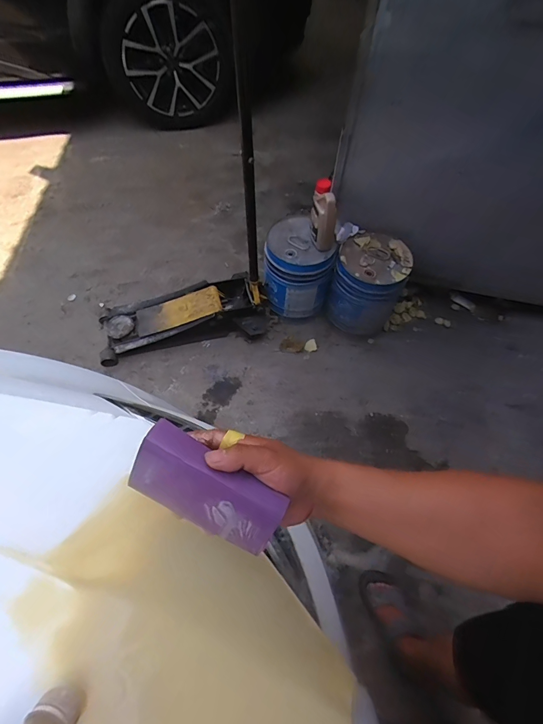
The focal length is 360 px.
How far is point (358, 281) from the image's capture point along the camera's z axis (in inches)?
48.61

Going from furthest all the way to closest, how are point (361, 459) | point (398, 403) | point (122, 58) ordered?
point (122, 58) > point (398, 403) > point (361, 459)

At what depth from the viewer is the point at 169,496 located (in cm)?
33.0

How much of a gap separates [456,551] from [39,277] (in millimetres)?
1877

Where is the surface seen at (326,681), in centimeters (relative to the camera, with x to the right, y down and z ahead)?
(5.4, 31.3, 35.4)

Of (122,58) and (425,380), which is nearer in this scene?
(425,380)

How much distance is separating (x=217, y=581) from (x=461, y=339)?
1.532 m

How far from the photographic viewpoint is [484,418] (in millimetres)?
1391

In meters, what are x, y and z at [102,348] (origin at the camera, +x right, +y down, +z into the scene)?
(-0.668, -0.055, 1.425)

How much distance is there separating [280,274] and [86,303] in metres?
0.858

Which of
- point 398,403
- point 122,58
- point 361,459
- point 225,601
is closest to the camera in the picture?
point 225,601

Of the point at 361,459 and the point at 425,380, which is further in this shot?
the point at 425,380

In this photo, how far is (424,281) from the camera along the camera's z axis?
155.9cm

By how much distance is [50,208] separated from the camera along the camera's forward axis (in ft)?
6.028

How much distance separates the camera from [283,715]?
322 millimetres

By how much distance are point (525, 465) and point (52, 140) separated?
112.04 inches

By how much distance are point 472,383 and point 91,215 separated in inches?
75.87

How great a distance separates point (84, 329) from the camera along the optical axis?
147.2 cm

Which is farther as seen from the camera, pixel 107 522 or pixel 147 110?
pixel 147 110

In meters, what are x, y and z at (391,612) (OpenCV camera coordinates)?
(0.329, 0.686, 0.987)

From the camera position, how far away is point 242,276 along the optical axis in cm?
150.1

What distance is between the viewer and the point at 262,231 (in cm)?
180.5

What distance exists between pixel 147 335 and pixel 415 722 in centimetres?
136.9
